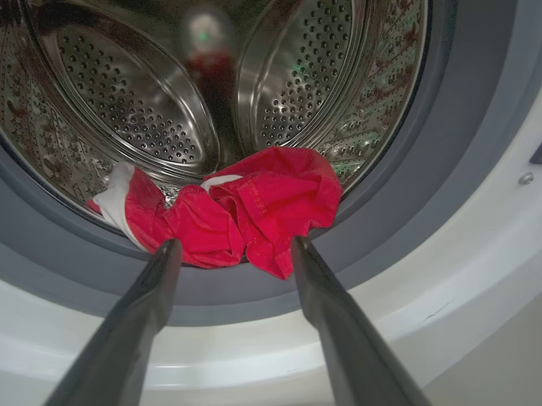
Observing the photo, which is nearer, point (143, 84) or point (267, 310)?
point (267, 310)

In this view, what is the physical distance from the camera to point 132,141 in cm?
50.4

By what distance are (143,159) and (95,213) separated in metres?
0.304

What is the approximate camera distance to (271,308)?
0.754 ft

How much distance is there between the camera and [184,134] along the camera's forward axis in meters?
0.505

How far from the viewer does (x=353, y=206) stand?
25.0 centimetres

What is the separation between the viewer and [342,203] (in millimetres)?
263

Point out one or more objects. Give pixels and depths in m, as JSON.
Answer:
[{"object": "shiny perforated drum", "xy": [131, 113], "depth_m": 0.476}]

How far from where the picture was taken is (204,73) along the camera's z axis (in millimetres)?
449

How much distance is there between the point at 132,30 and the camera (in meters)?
0.407

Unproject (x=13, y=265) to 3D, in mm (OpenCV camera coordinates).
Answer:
(-164, 39, 155)

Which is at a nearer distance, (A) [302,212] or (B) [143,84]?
(A) [302,212]

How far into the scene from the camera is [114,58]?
42.9 cm

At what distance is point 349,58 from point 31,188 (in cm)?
46.9

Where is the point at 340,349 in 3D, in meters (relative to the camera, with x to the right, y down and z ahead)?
(0.016, 0.035, 0.064)

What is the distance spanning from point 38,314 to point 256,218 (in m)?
0.191

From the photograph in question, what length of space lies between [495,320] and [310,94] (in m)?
0.412

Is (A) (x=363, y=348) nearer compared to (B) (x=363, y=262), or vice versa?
(A) (x=363, y=348)
